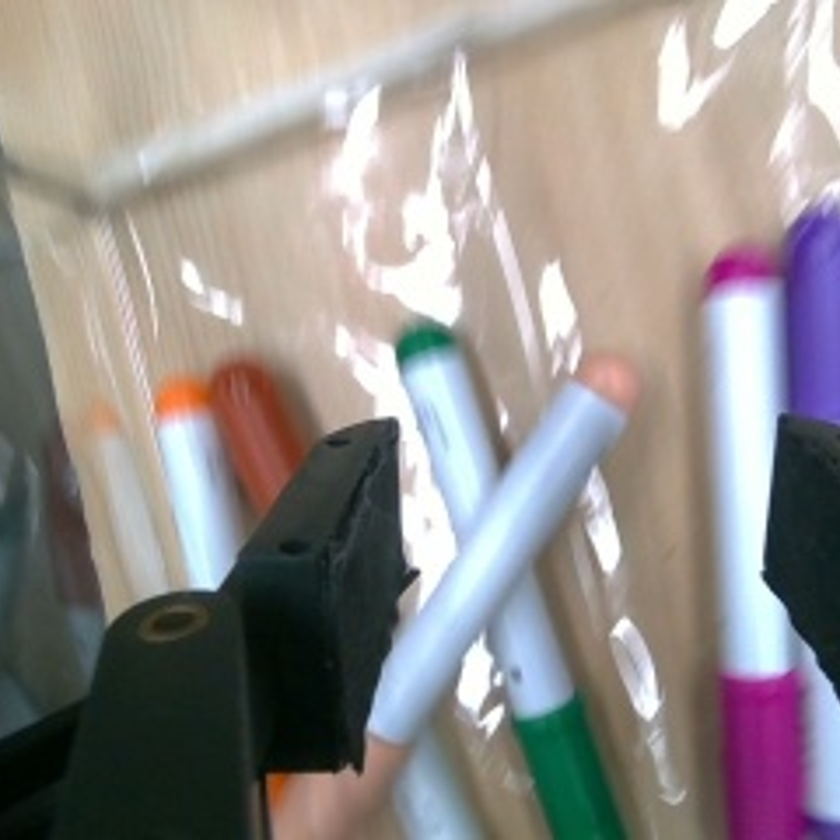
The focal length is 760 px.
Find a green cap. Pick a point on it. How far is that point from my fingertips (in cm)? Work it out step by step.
Where the fingertips would meet: at (580, 464), depth ≈ 11.2 cm
Green cap: at (554, 740), depth ≈ 16.2 cm
Ahead = object depth − fingertip depth = 16.2 − 11.2 = 5.0 cm
Right of the fingertips ≈ -0.1 cm
Down from the fingertips ≈ 6.2 cm
Distance = √(ahead² + right² + down²) = √(5.0² + (-0.1)² + 6.2²) = 8.0 cm
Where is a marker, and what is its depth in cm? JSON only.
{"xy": [754, 680], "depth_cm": 15.6}
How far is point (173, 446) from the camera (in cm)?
17.5
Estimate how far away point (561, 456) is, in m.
0.158
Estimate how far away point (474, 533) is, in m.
0.164
